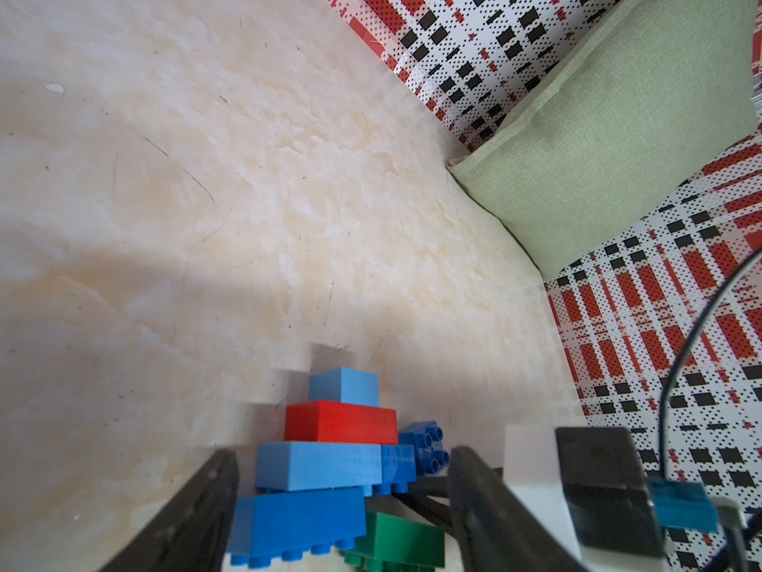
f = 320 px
### Relative to the light blue block near <297, 465>, is the gripper on the left side?
a) Yes b) No
b

### For the light blue block near <297, 465> to reach the location of the small blue brick near <348, 386>, what distances along the camera's left/right, up/down and forward/back are needed?
a) left by 2.5 cm, then up by 2.3 cm, then forward by 3.8 cm b) right by 2.5 cm, then down by 2.3 cm, then forward by 3.8 cm c) right by 2.5 cm, then up by 2.3 cm, then forward by 3.8 cm d) left by 2.5 cm, then down by 2.3 cm, then forward by 3.8 cm
c

